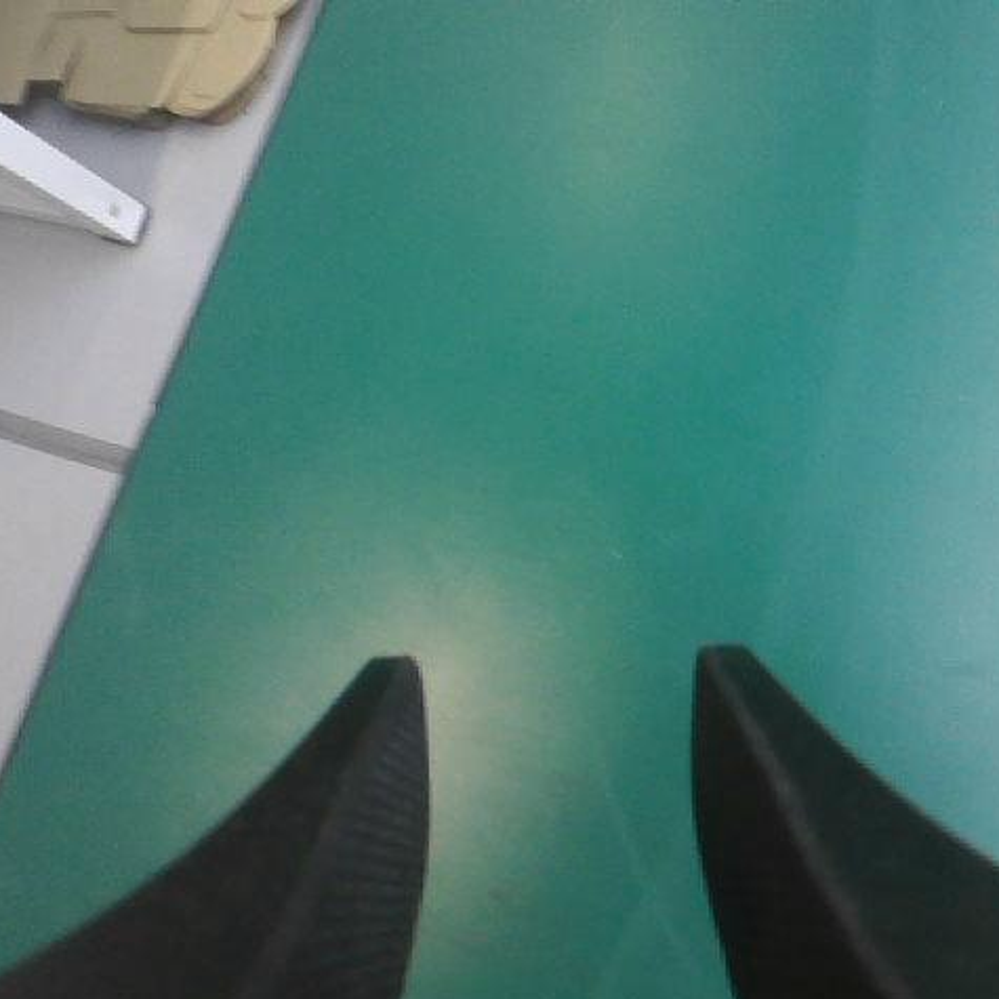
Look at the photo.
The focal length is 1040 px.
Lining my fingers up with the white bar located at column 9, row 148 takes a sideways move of 0.146 m to the left.
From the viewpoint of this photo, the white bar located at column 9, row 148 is 0.286 m away.
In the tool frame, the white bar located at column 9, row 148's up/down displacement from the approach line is 0.048 m up.
